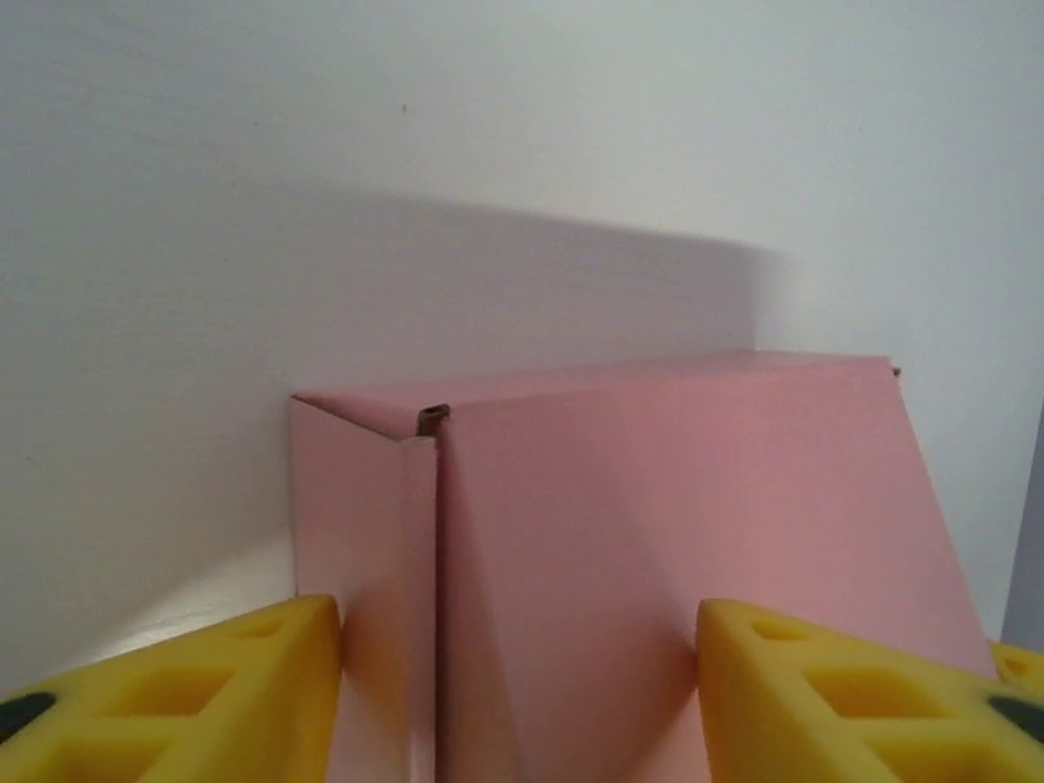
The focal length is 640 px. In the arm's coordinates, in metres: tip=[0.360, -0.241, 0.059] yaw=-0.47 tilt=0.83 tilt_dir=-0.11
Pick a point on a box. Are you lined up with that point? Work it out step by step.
Box: at (654, 506)
Going straight down, the gripper lands at: (529, 628)
Offset right in the picture ≈ 0.017 m
Offset up in the picture ≈ 0.017 m
Picture right, in the arm's axes = (cos(yaw), sin(yaw)) = (cos(-0.47), sin(-0.47)) = (0.892, -0.453)
Picture up, in the arm's axes = (-sin(yaw), cos(yaw)) = (0.453, 0.892)
Move = offset right × picture right + offset up × picture up = 0.017 × (0.892, -0.453) + 0.017 × (0.453, 0.892) = (0.023, 0.007) m
Goal = tip + move = (0.360, -0.241) + (0.023, 0.007) = (0.383, -0.234) m
Distance to move = √(0.023² + 0.007²) = 0.024 m
Lined up (within 0.02 m)? 0.024 ≥ 0.02, so no
